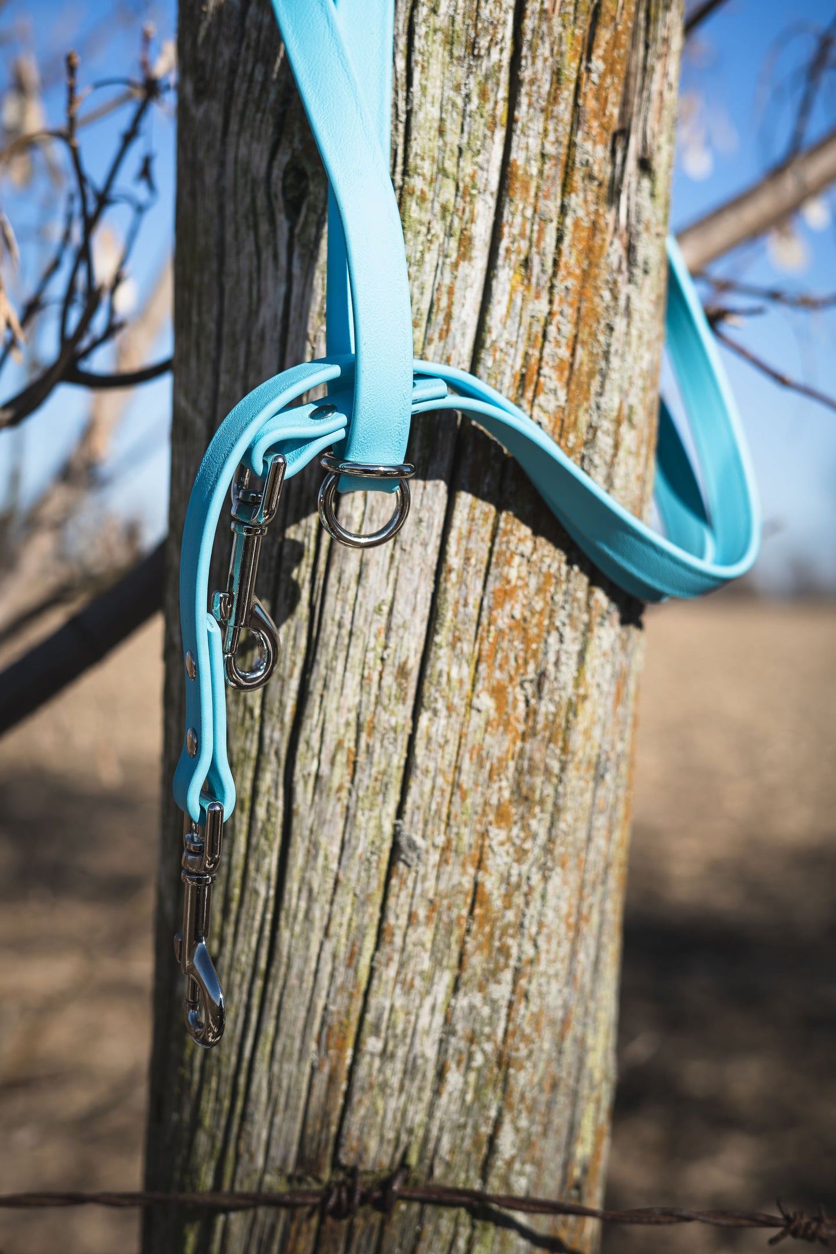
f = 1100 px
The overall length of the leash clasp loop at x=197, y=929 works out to 6.7 centimetres.
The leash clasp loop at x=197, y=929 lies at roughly 30.6 centimetres from the camera.
